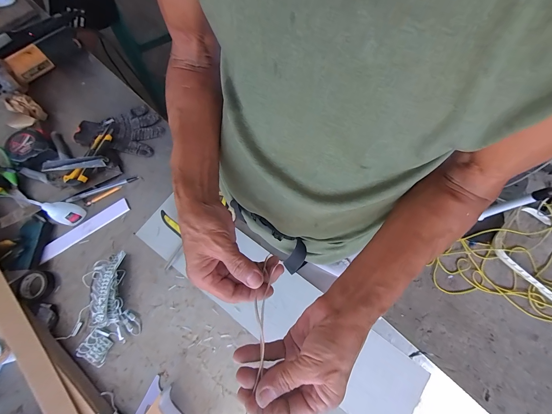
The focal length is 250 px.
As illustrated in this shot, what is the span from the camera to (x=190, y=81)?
1.141ft

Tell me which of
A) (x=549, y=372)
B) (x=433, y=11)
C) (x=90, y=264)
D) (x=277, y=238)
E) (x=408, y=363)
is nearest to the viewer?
(x=433, y=11)

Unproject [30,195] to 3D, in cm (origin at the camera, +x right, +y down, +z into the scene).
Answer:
(-55.1, -2.5, 56.1)

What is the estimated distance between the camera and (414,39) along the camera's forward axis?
14.5 cm

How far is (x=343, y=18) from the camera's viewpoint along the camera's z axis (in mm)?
151

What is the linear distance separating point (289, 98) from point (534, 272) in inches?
62.56

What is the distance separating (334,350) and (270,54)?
0.853ft

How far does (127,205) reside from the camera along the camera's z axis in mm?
549

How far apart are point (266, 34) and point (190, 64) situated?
0.207 metres

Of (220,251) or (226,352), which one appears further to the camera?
(226,352)

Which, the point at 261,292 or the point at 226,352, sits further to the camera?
the point at 226,352

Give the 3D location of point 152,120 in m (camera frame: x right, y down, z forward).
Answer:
(-0.302, -0.212, 0.613)

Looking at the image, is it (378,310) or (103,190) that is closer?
(378,310)

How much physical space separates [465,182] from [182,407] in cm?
56.1

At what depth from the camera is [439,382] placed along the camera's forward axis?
439 mm

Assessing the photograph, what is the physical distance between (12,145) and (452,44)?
80.4cm

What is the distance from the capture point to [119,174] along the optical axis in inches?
22.52

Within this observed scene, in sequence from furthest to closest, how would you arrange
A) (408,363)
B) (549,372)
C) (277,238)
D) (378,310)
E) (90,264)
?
(549,372) > (90,264) > (408,363) > (277,238) > (378,310)

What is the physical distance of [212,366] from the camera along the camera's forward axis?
455 millimetres

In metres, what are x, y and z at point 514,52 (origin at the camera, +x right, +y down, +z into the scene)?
(0.130, -0.084, 0.136)

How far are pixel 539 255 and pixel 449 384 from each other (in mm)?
1220

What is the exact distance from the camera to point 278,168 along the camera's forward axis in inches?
11.41

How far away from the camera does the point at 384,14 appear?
5.49 inches
